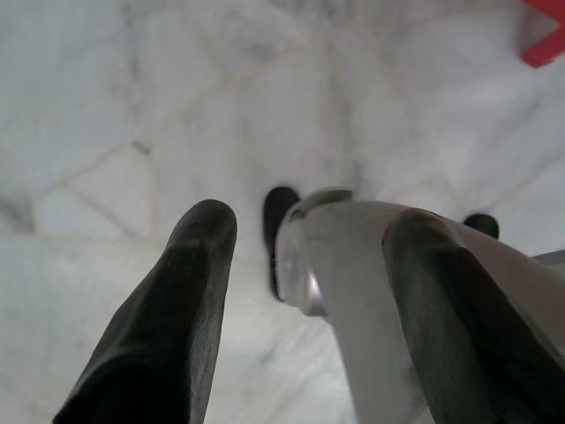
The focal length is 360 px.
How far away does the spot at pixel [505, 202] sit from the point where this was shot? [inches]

25.7in

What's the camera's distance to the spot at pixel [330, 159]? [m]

0.624m

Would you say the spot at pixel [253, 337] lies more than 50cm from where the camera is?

yes

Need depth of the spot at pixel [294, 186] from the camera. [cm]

62.4cm

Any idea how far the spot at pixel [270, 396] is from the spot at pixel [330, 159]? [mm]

440mm

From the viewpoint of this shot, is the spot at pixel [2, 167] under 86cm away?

yes

